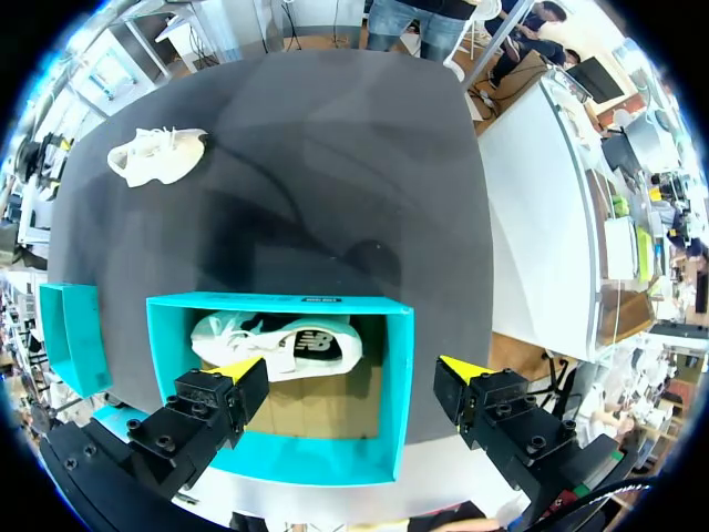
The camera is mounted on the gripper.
> Need depth of the spot at <510, 268> from the camera.
A) 1732 mm
B) 949 mm
C) 5766 mm
D) 3160 mm
B)
> Tell me the distance from the viewpoint to the spot at <505, 349>.
A) 1236 mm
B) 668 mm
A)
> Please determine how far apart the spot at <384, 460> and the spot at <520, 142> are.
A) 1242 mm
B) 584 mm
C) 275 mm
A)
> Which object lies further away from the lens, the spot at <252, 298> or the spot at <269, 309>?
A) the spot at <252, 298>
B) the spot at <269, 309>
A)
